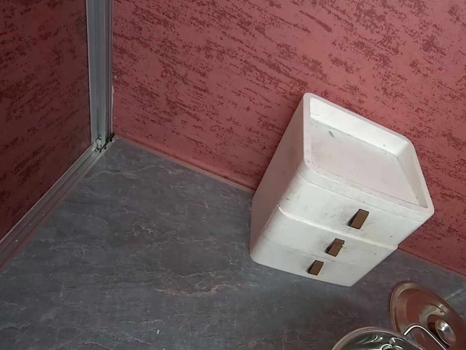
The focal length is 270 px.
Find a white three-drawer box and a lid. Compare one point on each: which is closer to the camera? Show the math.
White three-drawer box: at (343, 200), depth ≈ 45.9 cm
Lid: at (424, 317), depth ≈ 67.3 cm
Compare the depths: 45.9 < 67.3
Closer: white three-drawer box
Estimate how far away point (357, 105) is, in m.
0.575
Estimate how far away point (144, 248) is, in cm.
50.7
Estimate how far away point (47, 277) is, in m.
0.415
